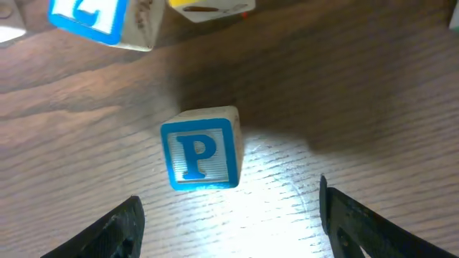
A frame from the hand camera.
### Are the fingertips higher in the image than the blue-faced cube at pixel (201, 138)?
No.

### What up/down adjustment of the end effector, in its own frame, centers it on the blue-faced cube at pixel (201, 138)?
Go 2.9 cm up.

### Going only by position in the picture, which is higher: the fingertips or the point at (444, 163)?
In the picture, the point at (444, 163) appears higher than the fingertips.

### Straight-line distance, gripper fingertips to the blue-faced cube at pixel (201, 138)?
The gap is 3.2 cm.

